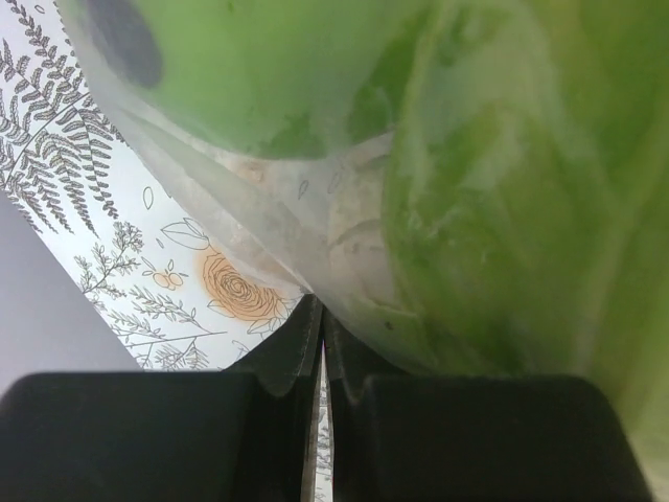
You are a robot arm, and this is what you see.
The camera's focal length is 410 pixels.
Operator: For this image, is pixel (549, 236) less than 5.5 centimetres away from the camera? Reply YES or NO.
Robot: NO
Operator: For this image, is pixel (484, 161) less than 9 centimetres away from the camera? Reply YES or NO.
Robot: NO
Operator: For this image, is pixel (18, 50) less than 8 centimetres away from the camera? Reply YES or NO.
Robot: NO
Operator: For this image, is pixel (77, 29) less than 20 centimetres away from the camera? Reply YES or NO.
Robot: YES
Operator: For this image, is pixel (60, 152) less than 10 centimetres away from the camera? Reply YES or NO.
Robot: NO
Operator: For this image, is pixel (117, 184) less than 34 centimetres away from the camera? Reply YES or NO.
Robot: YES
